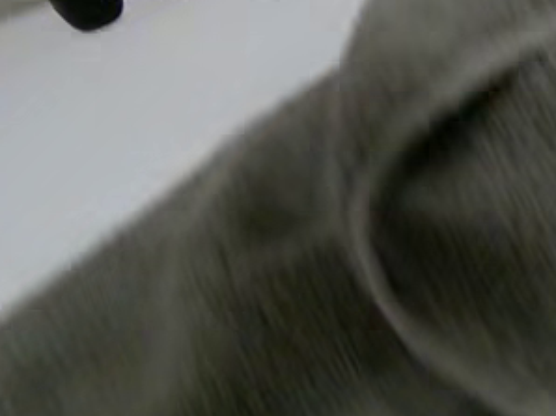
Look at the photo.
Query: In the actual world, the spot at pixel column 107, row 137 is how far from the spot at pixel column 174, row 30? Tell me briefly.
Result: My estimate is 5.8in.
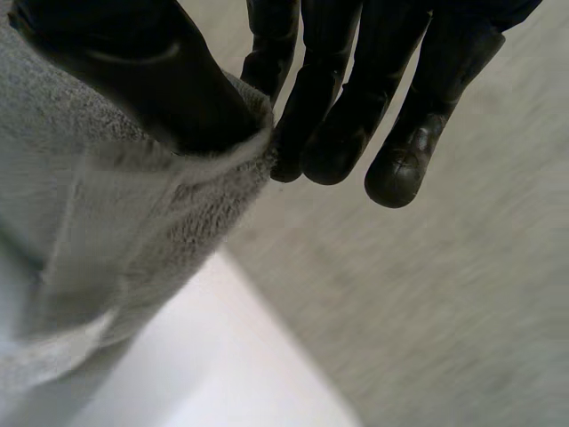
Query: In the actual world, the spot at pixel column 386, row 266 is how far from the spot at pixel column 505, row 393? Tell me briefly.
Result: My estimate is 12.0in.
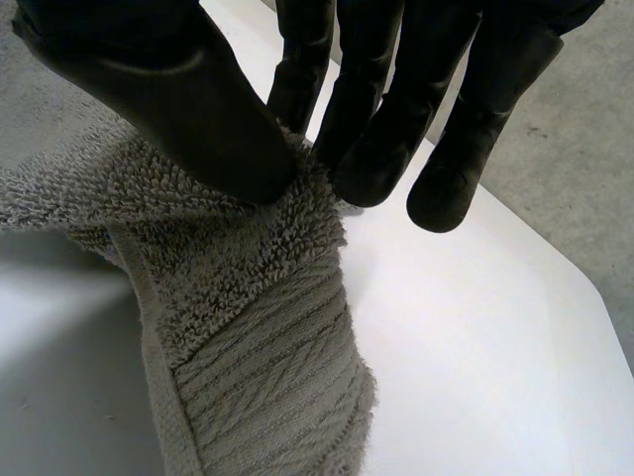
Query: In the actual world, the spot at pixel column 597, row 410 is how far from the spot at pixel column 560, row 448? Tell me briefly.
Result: My estimate is 4.1in.
